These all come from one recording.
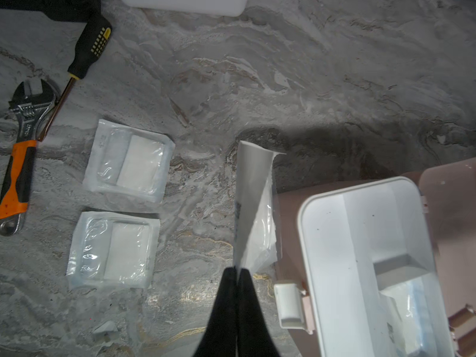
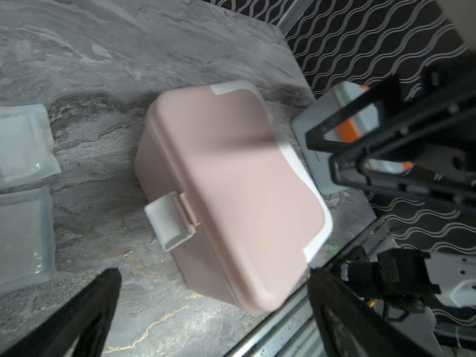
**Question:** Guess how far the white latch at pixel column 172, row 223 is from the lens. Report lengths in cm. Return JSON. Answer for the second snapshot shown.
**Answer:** {"result_cm": 18.5}

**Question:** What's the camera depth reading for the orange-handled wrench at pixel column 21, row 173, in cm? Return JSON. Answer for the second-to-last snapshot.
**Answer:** {"result_cm": 27.2}

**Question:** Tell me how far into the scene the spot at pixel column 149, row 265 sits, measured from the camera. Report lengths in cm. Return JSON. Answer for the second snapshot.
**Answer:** {"result_cm": 26.0}

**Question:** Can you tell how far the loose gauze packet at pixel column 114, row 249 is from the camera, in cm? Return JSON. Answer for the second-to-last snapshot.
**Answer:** {"result_cm": 29.2}

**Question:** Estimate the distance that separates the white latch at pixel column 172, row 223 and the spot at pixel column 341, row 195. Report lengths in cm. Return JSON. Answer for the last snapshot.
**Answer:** {"result_cm": 54.4}

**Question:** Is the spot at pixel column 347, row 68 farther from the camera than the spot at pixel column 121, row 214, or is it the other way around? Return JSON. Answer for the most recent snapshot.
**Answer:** {"result": "spot at pixel column 347, row 68"}

